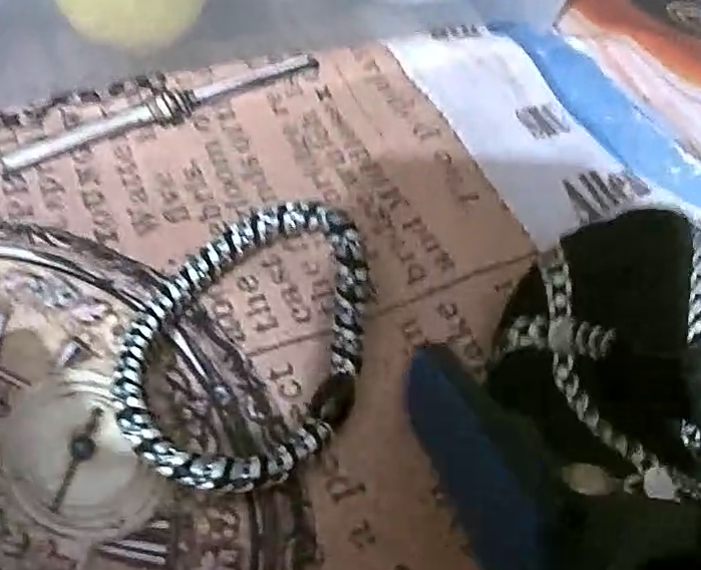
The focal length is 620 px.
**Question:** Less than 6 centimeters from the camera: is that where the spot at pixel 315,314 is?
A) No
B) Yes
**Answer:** A

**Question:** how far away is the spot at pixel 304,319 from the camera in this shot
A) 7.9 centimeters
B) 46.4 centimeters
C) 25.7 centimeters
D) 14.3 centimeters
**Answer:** D

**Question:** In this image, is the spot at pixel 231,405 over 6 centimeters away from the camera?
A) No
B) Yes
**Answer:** B

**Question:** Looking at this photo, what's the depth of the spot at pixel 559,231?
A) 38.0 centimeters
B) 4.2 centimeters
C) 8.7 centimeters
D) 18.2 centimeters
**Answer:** D

